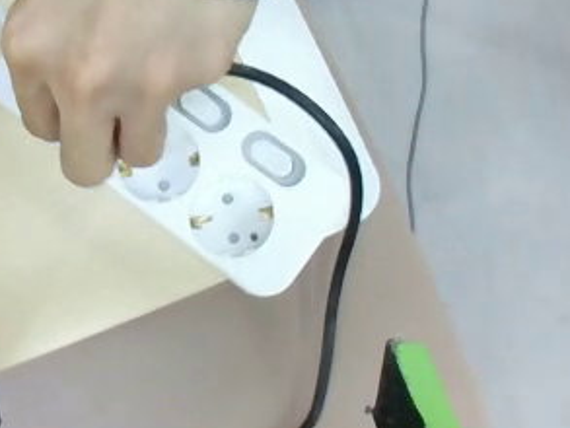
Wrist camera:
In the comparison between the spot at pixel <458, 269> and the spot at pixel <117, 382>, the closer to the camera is the spot at pixel <117, 382>.
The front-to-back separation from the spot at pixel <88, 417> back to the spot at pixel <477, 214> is 1.00 meters.
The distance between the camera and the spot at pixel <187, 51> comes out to 0.23 meters.
